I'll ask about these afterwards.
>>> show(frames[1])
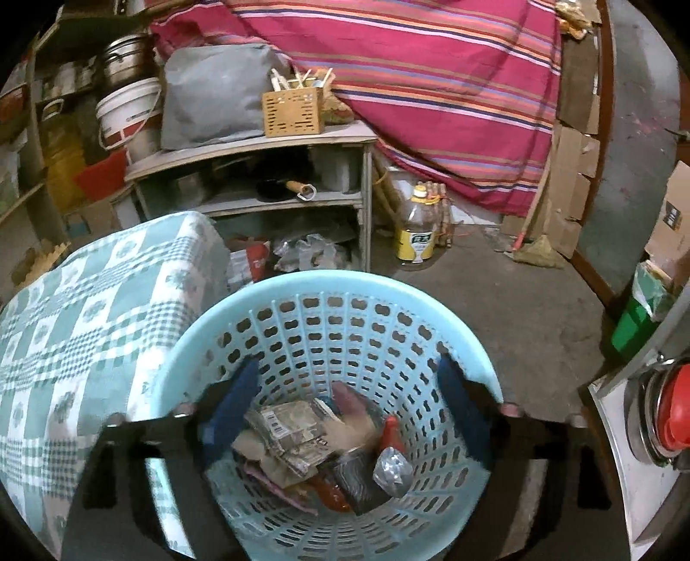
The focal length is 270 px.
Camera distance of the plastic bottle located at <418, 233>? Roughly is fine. 95 cm.
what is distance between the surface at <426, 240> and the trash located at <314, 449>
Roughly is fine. 86 cm.
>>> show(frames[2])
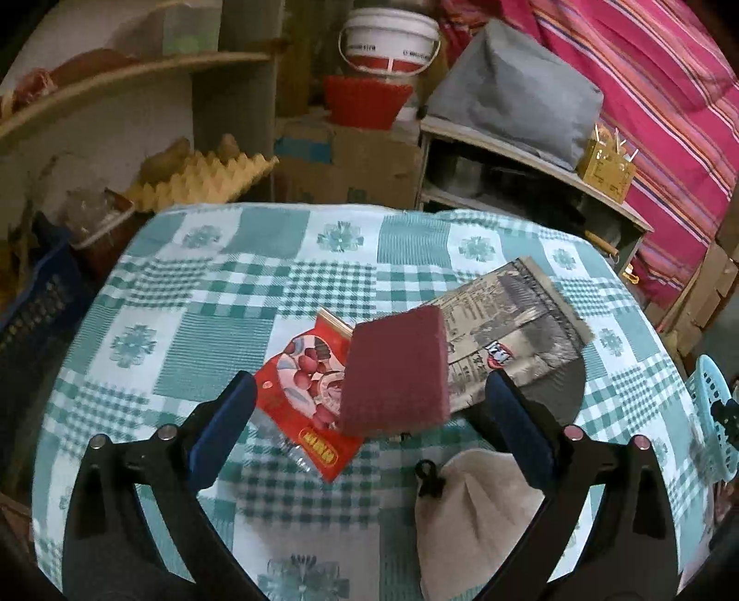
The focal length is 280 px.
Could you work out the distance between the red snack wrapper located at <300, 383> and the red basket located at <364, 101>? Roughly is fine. 64 cm.
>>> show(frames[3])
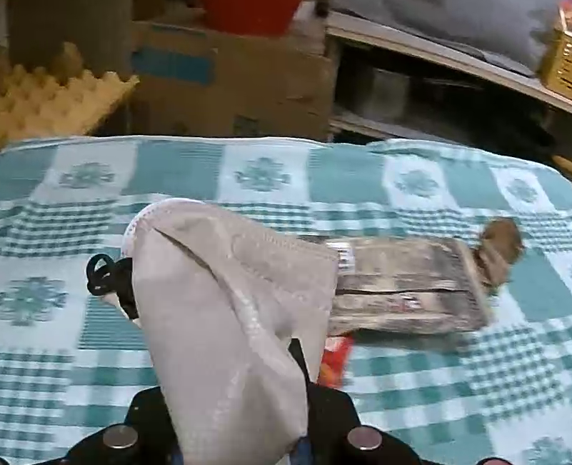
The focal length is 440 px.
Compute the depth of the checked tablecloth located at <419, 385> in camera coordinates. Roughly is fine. 25 cm.
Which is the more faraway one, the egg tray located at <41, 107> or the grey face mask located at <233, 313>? The egg tray.
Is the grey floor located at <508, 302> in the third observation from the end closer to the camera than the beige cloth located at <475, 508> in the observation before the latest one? No.
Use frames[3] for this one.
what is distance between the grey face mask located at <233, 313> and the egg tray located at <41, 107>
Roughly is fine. 62 cm.
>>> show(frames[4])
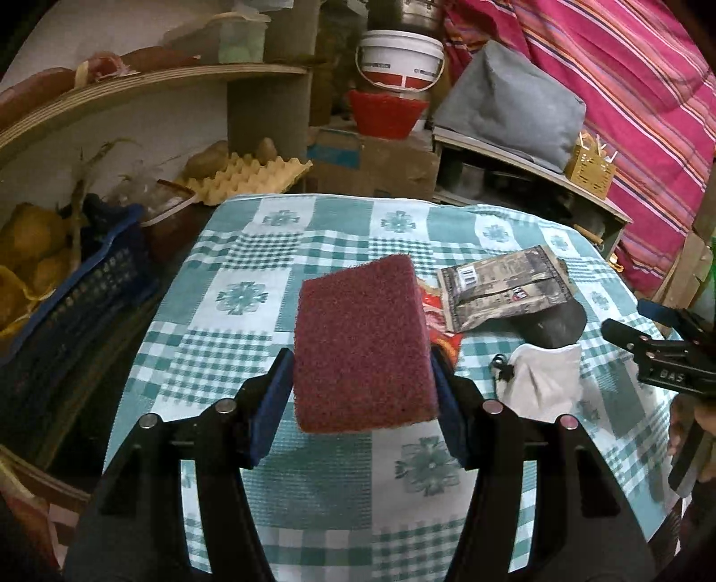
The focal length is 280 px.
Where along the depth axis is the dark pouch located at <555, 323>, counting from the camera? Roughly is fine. 20 cm.
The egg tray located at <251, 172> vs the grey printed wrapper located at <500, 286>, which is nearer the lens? The grey printed wrapper.
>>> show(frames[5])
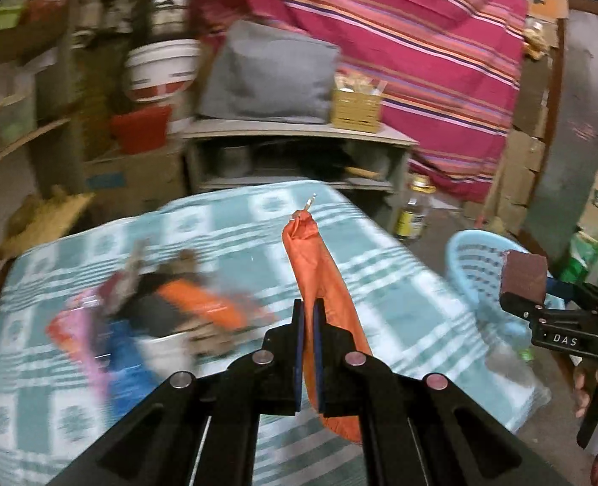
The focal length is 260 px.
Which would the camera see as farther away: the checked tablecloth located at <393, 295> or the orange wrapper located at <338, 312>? The checked tablecloth.
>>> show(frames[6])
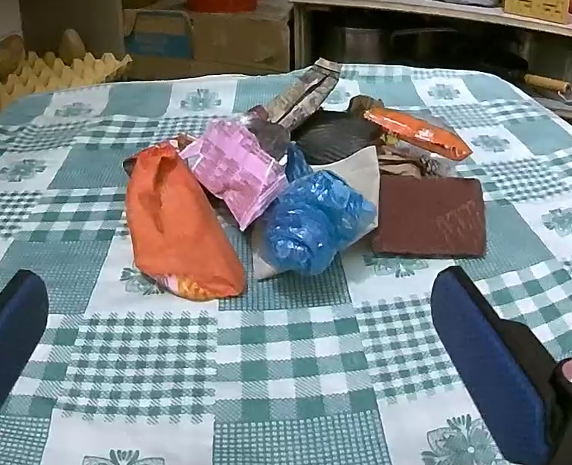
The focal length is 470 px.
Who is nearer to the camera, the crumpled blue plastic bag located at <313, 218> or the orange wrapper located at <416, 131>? The crumpled blue plastic bag.
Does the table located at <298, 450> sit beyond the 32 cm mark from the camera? No.
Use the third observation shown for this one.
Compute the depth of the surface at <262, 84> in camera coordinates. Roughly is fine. 71 cm.
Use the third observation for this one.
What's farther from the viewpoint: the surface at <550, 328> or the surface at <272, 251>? The surface at <550, 328>.
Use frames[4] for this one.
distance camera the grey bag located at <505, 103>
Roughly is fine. 63 cm.
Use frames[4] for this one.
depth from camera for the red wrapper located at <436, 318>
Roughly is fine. 23 cm.
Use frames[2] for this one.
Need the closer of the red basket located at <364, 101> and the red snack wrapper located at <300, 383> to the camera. The red snack wrapper.
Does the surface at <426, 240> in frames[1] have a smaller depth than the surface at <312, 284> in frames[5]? No.
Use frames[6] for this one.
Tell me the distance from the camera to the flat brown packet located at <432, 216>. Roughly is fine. 32 cm.
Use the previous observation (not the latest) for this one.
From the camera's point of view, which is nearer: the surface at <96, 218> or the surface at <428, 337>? The surface at <428, 337>.
